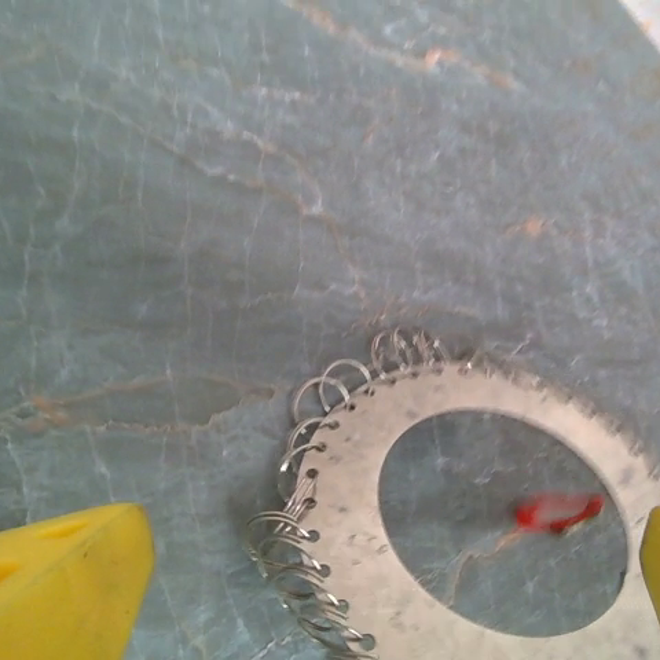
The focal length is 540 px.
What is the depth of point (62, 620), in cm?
7.1
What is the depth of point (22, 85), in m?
0.16
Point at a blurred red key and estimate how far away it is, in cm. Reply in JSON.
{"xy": [557, 513], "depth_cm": 27.8}
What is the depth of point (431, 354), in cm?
24.8
